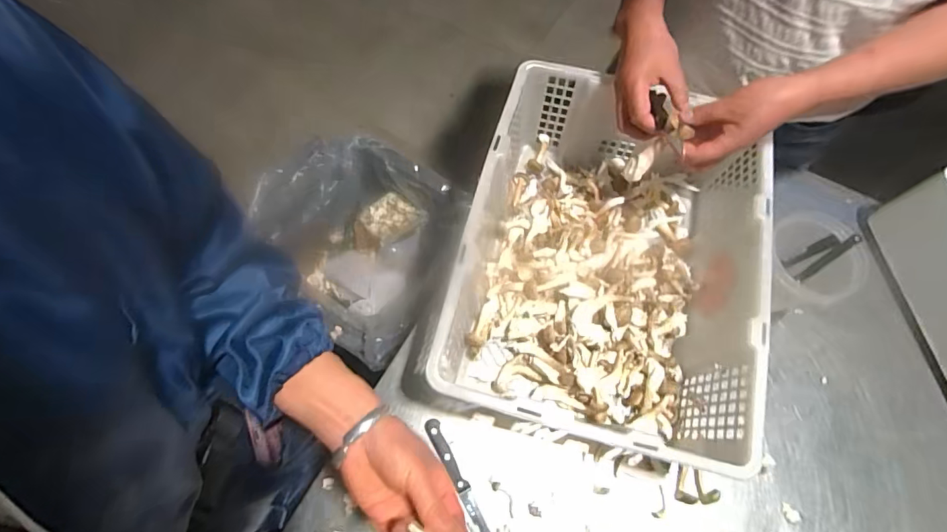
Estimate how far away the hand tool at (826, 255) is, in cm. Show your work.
Opposite edges: (792, 277), (861, 236)
Physical span across the line of sight ~ 10.9 cm
Apparent span = sqrt((861 - 792)**2 + (277 - 236)**2) = 80 px
Focal length ~ 460 px
Distance = focal length * physical span / apparent span = 460 * 10.9 / 80 = 62.7 cm
